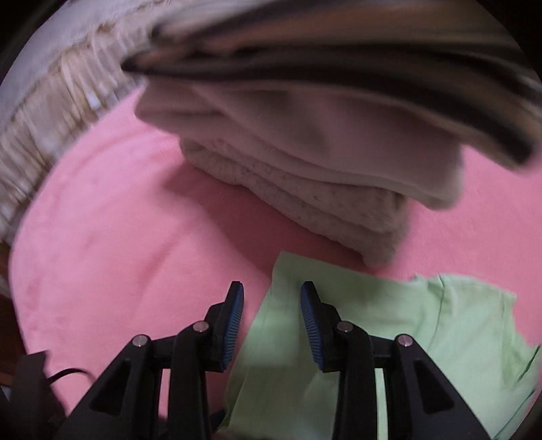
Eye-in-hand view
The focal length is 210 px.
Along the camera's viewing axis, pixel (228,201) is 17.7 cm out.
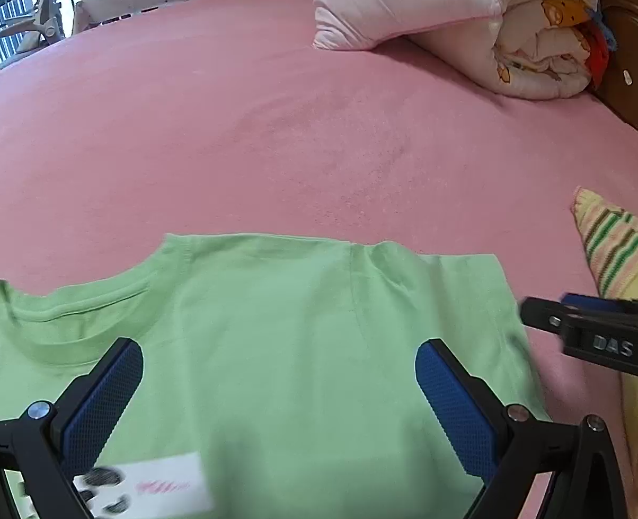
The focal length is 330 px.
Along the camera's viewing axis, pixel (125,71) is 44.9 cm out.
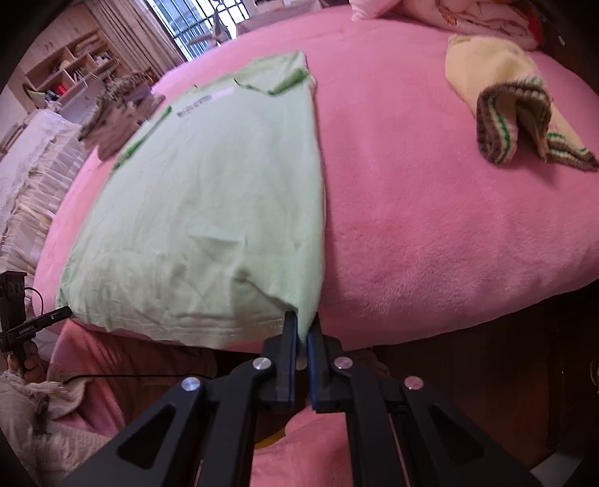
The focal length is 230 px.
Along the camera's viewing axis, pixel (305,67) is 26.5 cm out.
